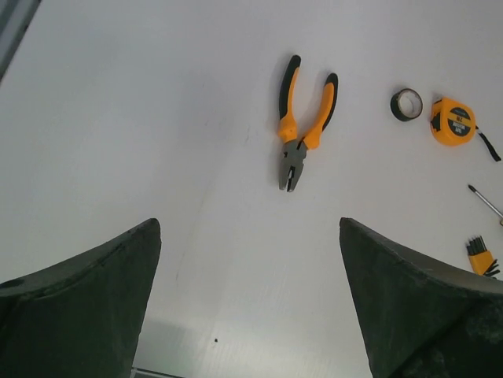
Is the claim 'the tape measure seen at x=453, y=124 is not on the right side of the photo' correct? No
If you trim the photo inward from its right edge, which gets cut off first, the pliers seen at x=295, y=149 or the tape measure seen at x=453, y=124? The tape measure
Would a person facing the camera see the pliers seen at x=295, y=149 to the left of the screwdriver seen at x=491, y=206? No
